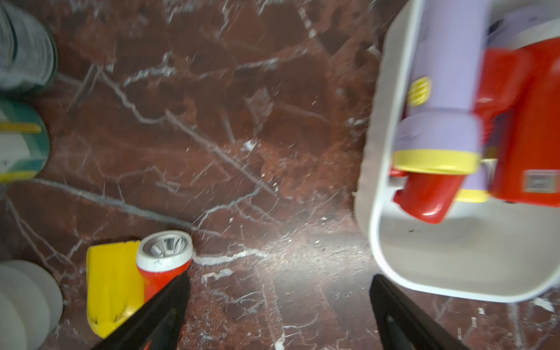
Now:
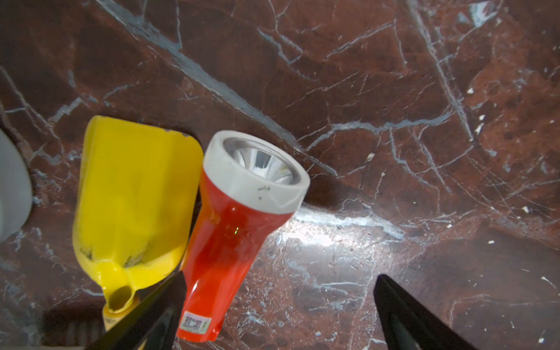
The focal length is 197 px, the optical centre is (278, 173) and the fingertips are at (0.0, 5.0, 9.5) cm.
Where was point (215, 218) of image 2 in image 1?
[150, 283]
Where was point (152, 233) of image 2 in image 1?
[125, 298]
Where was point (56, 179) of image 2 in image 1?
[74, 286]
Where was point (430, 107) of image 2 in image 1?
[248, 188]
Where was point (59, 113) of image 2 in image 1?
[72, 251]
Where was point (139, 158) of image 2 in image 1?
[113, 261]
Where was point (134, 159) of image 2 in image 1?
[111, 263]
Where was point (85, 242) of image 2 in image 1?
[92, 315]
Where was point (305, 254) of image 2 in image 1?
[220, 284]
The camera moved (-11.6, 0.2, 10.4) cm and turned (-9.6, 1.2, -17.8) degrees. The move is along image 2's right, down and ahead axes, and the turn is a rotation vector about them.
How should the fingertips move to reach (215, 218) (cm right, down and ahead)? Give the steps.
Same point in image 1: (150, 283)
Lens distortion: small
With the camera's turn undone = (150, 283) rotated by (9.6, -1.2, 17.8) degrees = (130, 203)
Disparity in x = 130 - 215 = -85 px
Pixels from centre = 130 - 278 = -148 px
Depth = (focal length * move right - pixels from centre * move ahead) / disparity = (197 * (-11.6) - (-148) * 10.4) / (-85) = (-2285.2 - (-1539.2)) / (-85) = -746 / (-85) = 8.8 cm
Right of the camera = (x - centre x) * depth / focal length = (215 - 278) * 8.8 / 197 = -2.8 cm
Down from the camera = (y - centre y) * depth / focal length = (218 - 173) * 8.8 / 197 = 2.0 cm
From the fingertips = (right, down, depth) - fingertips = (-2.8, 2.0, 8.8) - (0.0, 5.0, 9.5) = (-2.8, -3.0, -0.7) cm
Would closing now pinch that exact spot? no
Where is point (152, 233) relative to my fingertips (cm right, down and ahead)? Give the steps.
Same point in image 1: (125, 298)
Lens distortion: small
With the camera's turn undone = (125, 298) rotated by (9.6, -1.2, 17.8) degrees = (104, 209)
Disparity in x = 104 - 152 = -48 px
Pixels from centre = 104 - 278 = -174 px
Depth = (focal length * move right - pixels from centre * move ahead) / disparity = (197 * (-11.6) - (-174) * 10.4) / (-48) = (-2285.2 - (-1809.6)) / (-48) = -475.6 / (-48) = 9.9 cm
Right of the camera ≈ -6.4 cm
Down from the camera ≈ 2.9 cm
From the fingertips = (right, down, depth) - fingertips = (-6.4, 2.9, 9.9) - (0.0, 5.0, 9.5) = (-6.4, -2.1, 0.4) cm
Would closing now pinch that exact spot? no
